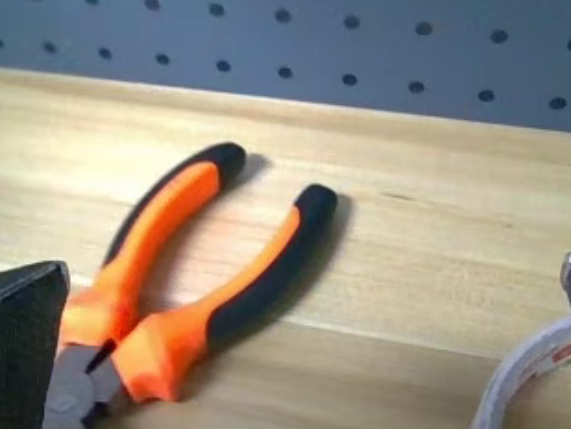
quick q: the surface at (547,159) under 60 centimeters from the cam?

Yes.

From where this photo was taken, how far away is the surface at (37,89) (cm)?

30.0 centimeters.

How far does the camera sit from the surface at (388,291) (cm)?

22.1 centimeters.

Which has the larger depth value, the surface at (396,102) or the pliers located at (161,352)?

The surface at (396,102).

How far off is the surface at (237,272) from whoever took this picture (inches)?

9.0 inches.

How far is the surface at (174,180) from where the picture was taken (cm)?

23.8 centimeters.

